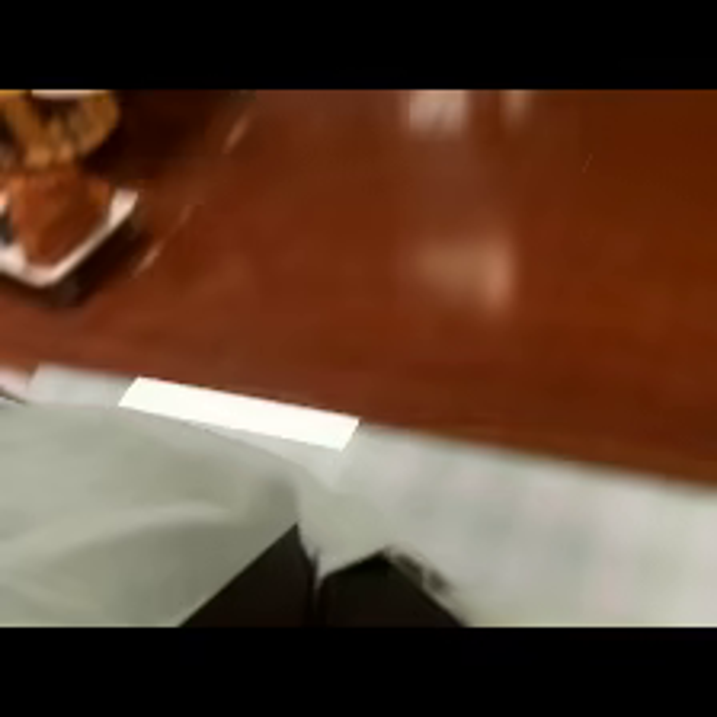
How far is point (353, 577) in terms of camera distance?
15.4 cm

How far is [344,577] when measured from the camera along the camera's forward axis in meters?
0.156

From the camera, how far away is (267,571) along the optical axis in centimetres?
15.6

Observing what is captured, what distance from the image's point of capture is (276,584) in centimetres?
14.9

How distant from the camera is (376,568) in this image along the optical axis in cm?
15.9
